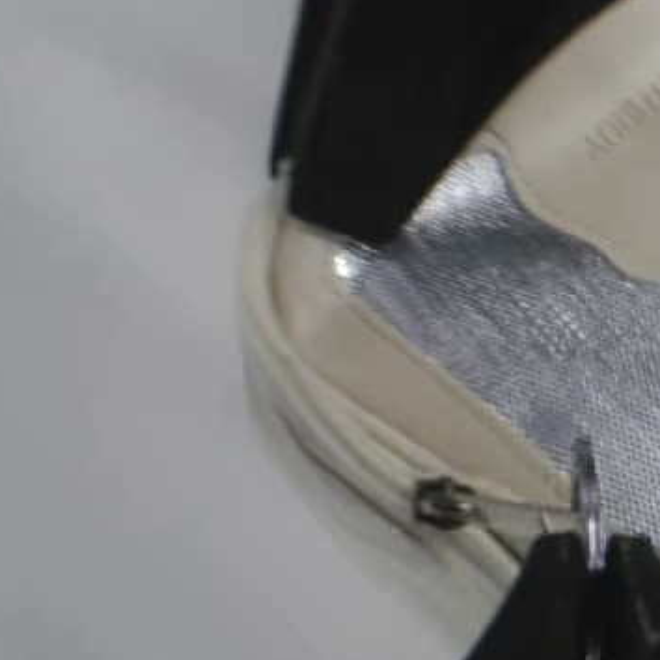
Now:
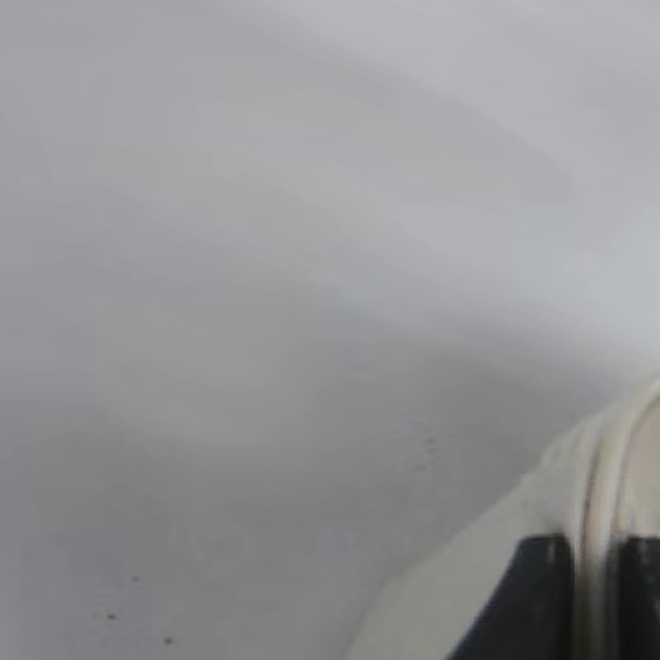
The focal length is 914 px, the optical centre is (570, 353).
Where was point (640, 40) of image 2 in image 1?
out of view
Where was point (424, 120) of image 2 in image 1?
out of view
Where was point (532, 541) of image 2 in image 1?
on the gripper
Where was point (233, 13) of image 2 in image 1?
out of view
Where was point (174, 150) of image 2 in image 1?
out of view
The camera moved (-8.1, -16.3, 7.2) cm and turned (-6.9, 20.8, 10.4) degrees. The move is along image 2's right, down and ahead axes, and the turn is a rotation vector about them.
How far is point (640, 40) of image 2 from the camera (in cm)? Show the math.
In image 1: out of view, so can't triangulate
Depth: about 35.0 cm
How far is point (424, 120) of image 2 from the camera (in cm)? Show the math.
In image 1: out of view, so can't triangulate
Depth: about 30.5 cm
